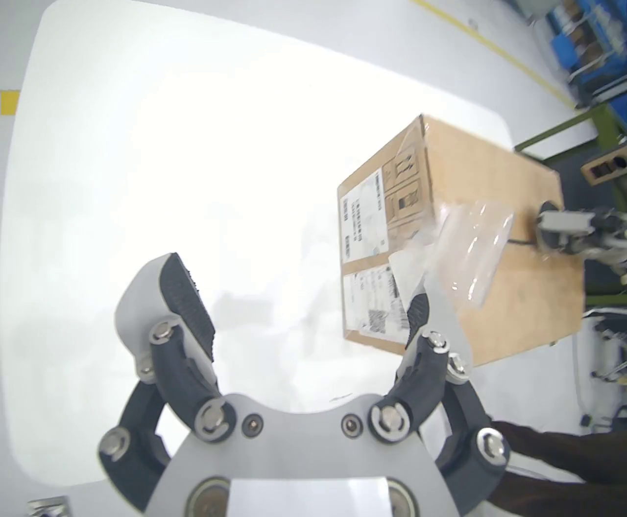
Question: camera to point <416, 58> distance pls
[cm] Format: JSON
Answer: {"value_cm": 158.2}

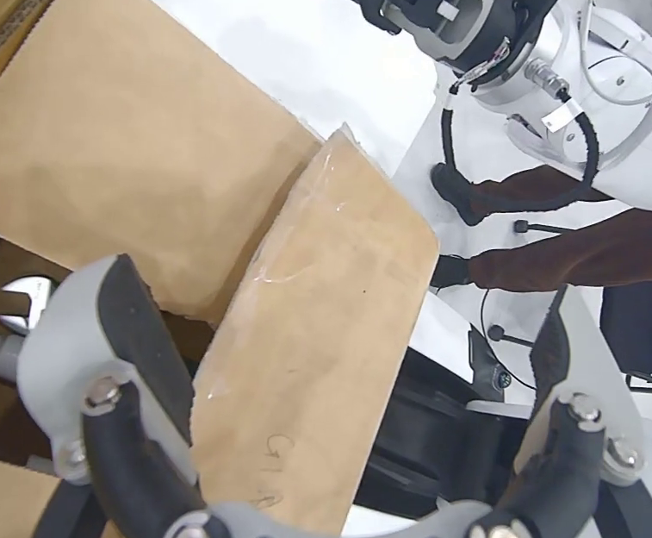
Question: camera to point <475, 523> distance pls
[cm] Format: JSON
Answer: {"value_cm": 5.7}

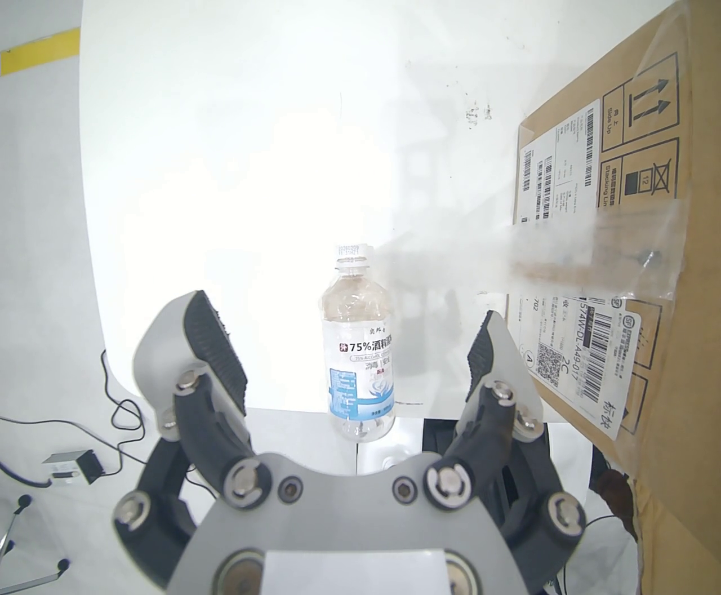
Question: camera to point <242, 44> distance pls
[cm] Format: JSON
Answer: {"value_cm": 23.6}

